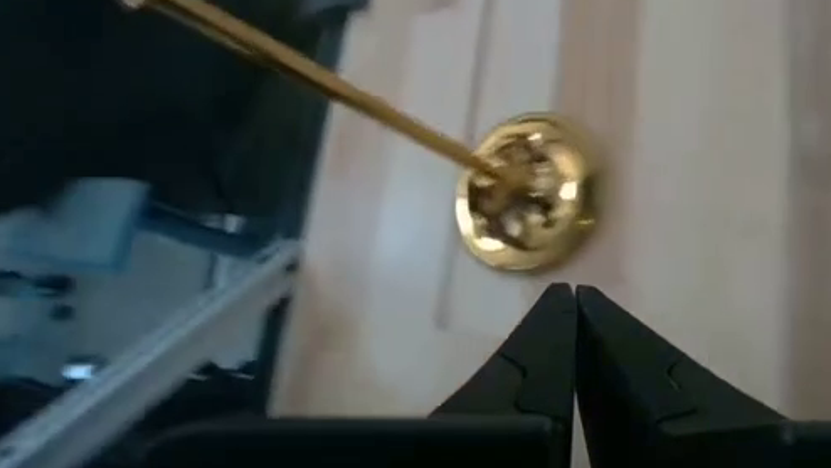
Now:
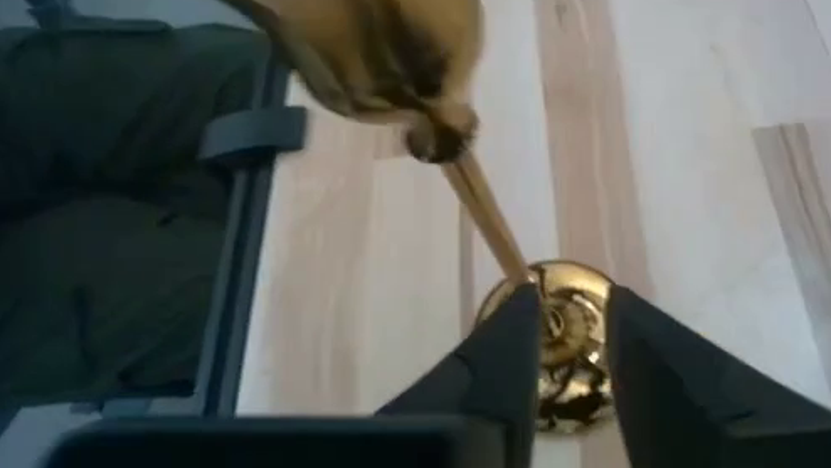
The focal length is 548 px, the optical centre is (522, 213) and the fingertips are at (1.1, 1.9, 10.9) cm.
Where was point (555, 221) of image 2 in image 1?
[552, 72]
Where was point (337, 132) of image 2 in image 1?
out of view
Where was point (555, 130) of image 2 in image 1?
out of view
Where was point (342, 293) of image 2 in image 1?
[380, 137]
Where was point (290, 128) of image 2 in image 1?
out of view
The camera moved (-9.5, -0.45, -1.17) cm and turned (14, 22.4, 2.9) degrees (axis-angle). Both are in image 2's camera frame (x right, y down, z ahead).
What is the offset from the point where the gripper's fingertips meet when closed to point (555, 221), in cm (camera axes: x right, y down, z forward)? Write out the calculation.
Same point in image 1: (552, 72)
Lens distortion: small
With the camera's turn undone = (552, 72) rotated by (-14, -22.4, -2.9) degrees = (328, 211)
Disparity in x = 328 − 555 = -227 px
Pixels from centre = 328 − 522 = -194 px
Depth = (focal length × move right − pixels from centre × move ahead) ÷ disparity = (548 × (-9.5) − (-194) × (-1.17)) ÷ (-227) = (-5206 − 226.98) ÷ (-227) = -5432.98 ÷ (-227) = 23.9 cm
Right of the camera = (x − centre x) × depth ÷ focal length = (555 − 522) × 23.9 ÷ 548 = 1.4 cm
Down from the camera = (y − centre y) × depth ÷ focal length = (221 − 213) × 23.9 ÷ 548 = 0.3 cm
From the fingertips = (right, down, depth) − fingertips = (1.4, 0.3, 23.9) − (1.1, 1.9, 10.9) = (0.3, -1.6, 13.0) cm
Between the fingers? no
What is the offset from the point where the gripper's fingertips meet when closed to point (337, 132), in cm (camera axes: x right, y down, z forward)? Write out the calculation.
Same point in image 1: out of view, so can't triangulate
Depth ≈ 28.5 cm
Right of the camera = (x − centre x) × depth ÷ focal length = (337 − 522) × 28.5 ÷ 548 = -9.6 cm
Down from the camera = (y − centre y) × depth ÷ focal length = (132 − 213) × 28.5 ÷ 548 = -4.2 cm
From the fingertips = (right, down, depth) − fingertips = (-9.6, -4.2, 28.5) − (1.1, 1.9, 10.9) = (-10.7, -6.1, 17.6) cm
Between the fingers? no
